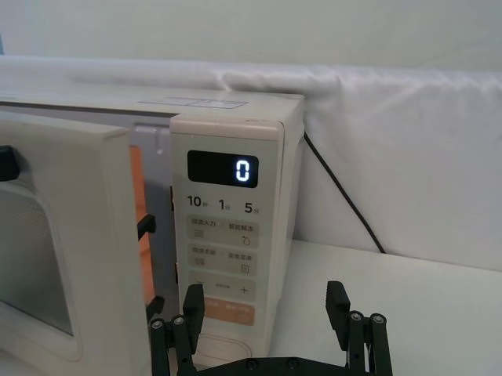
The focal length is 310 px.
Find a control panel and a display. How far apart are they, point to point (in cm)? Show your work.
Control panel: pixel (225, 235), depth ~ 23.9 cm
Display: pixel (222, 167), depth ~ 21.9 cm
Difference in the image plane ~ 5.1 cm
Depth difference = 23.9 - 21.9 = 2.0 cm
Straight-line distance = sqrt(difference in the image plane**2 + depth difference**2) = sqrt(5.1**2 + 2.0**2) = 5.5 cm
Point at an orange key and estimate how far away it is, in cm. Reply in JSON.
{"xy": [227, 315], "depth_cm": 26.7}
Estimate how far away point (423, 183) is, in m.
0.47
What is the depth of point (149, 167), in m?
0.23
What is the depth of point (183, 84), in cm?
49.5
